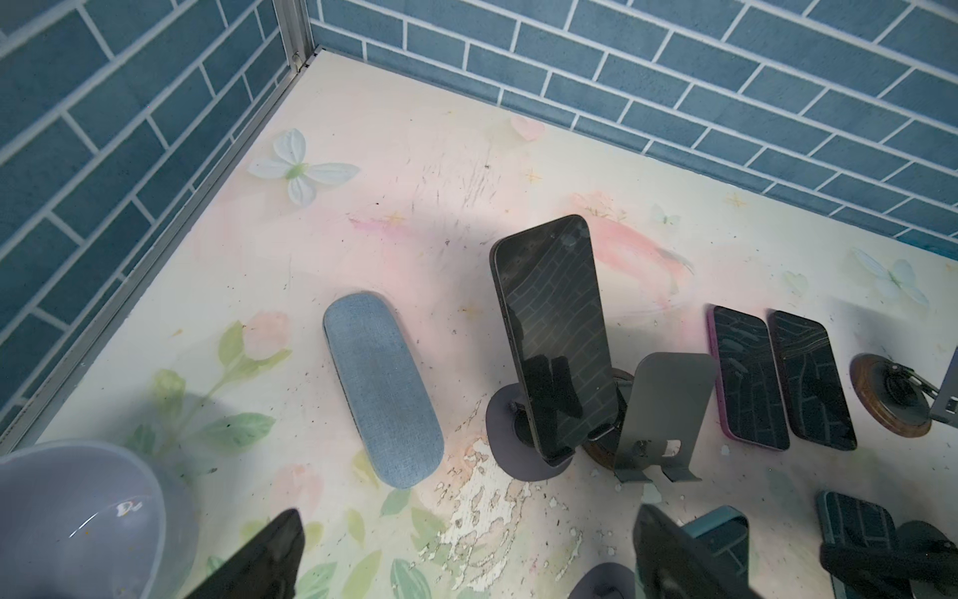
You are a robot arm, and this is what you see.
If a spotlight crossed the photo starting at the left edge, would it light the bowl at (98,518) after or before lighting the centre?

before

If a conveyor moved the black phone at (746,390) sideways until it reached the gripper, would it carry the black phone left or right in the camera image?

left

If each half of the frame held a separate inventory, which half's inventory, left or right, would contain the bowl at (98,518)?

left

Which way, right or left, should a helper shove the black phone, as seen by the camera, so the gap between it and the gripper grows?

right

